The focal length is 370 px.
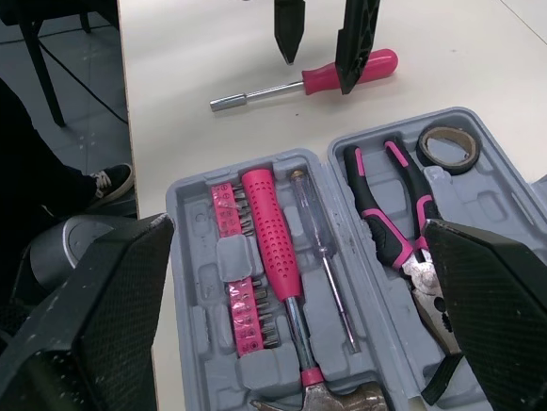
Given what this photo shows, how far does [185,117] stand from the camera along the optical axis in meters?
0.340

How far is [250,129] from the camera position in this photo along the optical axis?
1.057 feet

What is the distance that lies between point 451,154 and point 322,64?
0.151 metres

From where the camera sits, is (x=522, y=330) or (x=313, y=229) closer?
(x=522, y=330)

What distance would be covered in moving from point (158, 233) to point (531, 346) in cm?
7.8

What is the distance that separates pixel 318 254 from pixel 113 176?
108.6cm

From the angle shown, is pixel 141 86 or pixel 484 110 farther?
pixel 141 86

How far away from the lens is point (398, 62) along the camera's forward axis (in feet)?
1.108

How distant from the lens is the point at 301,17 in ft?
0.989

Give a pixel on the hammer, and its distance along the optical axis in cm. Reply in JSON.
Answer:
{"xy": [277, 246], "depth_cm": 24.3}

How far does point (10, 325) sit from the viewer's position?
262mm

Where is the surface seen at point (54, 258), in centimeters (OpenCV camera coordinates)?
(-20.2, 4.9, 33.6)

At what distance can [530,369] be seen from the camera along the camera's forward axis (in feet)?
0.204

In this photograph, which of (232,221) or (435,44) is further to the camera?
(435,44)

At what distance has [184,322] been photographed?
0.226 metres

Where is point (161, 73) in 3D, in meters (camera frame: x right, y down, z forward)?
(-0.115, -0.136, 0.375)

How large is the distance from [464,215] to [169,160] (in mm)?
232

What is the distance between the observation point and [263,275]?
0.245m
